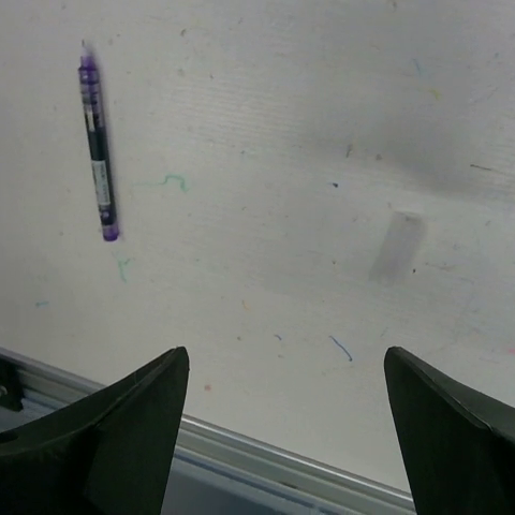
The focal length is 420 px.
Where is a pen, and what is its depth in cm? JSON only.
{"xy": [89, 75], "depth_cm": 22.8}
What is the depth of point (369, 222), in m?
0.232
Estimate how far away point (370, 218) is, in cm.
23.0
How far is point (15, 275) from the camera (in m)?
0.350
